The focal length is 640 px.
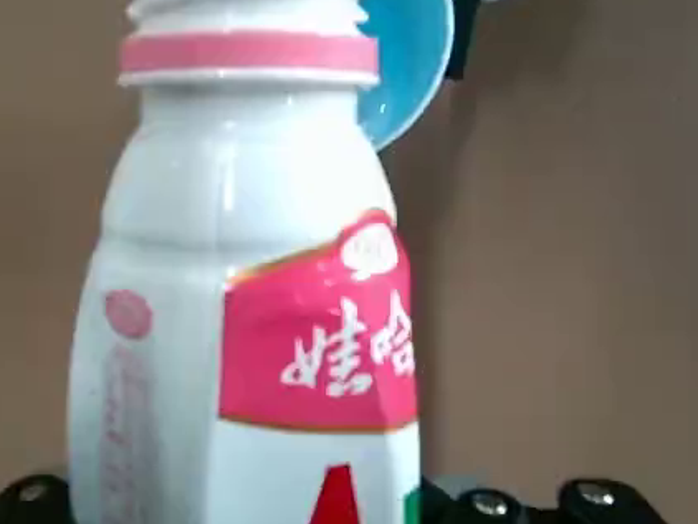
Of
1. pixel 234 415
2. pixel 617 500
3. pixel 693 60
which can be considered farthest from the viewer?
pixel 693 60

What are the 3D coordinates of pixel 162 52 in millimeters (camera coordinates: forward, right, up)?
(85, -26, 29)

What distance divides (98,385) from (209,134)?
0.129ft

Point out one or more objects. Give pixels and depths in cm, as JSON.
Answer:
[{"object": "bottle", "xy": [250, 311], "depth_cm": 8.1}, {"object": "blue ceramic cup", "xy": [382, 4], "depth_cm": 16.9}]

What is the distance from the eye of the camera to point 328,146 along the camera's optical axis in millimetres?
89

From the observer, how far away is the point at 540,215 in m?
0.244

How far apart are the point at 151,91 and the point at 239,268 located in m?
0.031

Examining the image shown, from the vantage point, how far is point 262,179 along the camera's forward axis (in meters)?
0.084

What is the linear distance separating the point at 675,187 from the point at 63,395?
24.6 cm

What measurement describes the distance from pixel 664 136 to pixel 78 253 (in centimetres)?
22.7

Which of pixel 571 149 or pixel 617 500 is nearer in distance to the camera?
pixel 617 500

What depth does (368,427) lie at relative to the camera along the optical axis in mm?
88

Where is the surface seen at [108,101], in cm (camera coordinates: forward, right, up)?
(24.5, -9.6, 6.4)

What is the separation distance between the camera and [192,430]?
84 millimetres

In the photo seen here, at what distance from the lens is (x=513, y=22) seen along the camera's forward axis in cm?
24.3

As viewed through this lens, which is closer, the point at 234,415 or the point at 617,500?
the point at 234,415

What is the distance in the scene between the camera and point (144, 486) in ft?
0.288

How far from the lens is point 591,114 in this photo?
24.3cm
